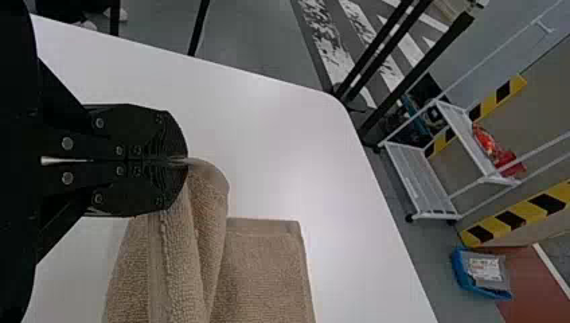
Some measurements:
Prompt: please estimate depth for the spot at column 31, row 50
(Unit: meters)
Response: 0.09

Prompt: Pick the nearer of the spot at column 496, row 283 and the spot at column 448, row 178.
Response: spot at column 496, row 283

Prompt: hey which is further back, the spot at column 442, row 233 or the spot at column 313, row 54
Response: spot at column 313, row 54

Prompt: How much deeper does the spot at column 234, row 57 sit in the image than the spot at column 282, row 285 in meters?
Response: 1.64

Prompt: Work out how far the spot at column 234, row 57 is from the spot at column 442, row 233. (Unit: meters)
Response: 1.71

